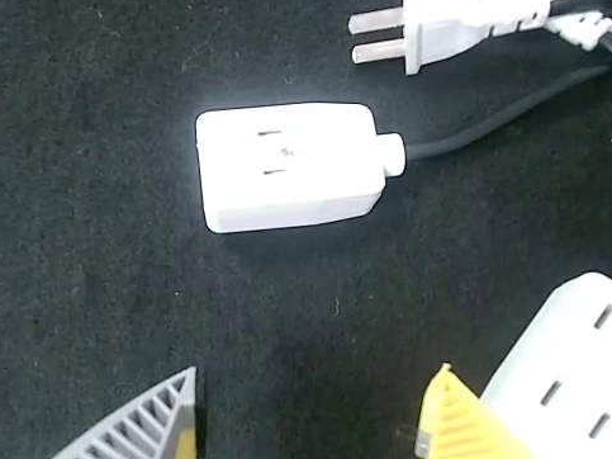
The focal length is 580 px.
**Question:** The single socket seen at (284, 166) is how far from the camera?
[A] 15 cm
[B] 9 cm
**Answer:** [A]

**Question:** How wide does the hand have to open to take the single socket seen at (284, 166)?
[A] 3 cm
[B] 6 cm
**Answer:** [A]

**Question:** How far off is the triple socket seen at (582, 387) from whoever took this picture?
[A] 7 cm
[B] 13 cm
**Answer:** [B]

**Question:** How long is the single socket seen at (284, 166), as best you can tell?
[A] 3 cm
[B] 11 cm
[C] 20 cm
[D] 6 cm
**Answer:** [D]

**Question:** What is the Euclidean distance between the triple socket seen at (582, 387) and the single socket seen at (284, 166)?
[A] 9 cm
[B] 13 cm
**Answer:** [A]

